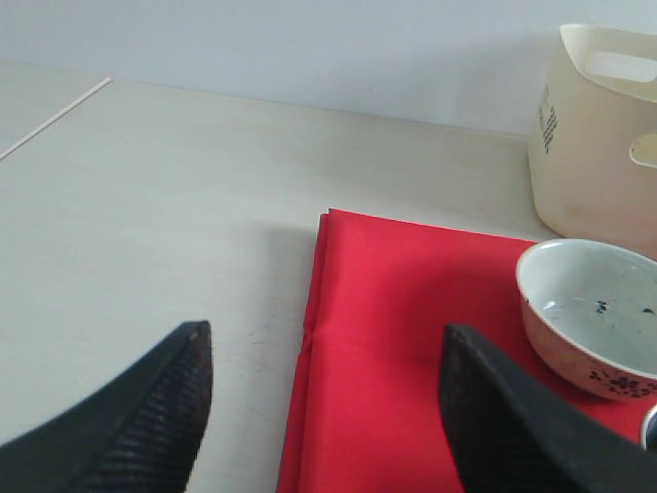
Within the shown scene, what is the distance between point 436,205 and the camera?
0.502m

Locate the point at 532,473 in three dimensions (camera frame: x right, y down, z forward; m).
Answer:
(0.029, 0.036, 0.073)

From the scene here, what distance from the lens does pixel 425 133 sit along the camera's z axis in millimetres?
638

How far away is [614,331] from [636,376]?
88mm

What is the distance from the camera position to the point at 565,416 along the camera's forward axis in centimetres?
7.9

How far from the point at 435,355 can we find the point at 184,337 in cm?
25.7

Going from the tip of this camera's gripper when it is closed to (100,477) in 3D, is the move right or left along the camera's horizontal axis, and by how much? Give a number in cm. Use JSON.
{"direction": "left", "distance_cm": 3.0}

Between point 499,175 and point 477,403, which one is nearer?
point 477,403

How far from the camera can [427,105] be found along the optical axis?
65.1 cm

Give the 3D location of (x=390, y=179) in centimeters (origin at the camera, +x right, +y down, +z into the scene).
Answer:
(6.8, -4.7, 53.7)

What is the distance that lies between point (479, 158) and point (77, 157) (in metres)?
0.438

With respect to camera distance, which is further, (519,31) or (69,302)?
(519,31)

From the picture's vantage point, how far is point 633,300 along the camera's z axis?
0.341 metres

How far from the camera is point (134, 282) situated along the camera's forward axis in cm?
37.7

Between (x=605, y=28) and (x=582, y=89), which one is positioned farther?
(x=605, y=28)

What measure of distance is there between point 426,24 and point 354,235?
0.321m

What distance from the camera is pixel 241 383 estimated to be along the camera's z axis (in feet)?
1.030

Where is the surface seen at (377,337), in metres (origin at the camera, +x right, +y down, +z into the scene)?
(0.034, 0.076, 0.337)

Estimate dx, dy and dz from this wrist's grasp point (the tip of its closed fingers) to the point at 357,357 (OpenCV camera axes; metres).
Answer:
(0.018, 0.053, 0.200)

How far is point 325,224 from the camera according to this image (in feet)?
1.422

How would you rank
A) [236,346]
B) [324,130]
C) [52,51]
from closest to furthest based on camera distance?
1. [236,346]
2. [324,130]
3. [52,51]

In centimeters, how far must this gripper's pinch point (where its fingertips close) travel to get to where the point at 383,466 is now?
17.5

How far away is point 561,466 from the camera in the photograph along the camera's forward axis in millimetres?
65

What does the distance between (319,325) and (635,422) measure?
0.196 metres

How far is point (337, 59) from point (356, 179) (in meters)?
0.190

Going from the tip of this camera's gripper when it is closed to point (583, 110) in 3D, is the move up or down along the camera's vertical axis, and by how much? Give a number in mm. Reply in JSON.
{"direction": "up", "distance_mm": 123}

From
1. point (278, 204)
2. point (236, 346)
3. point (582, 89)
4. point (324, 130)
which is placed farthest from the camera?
point (324, 130)
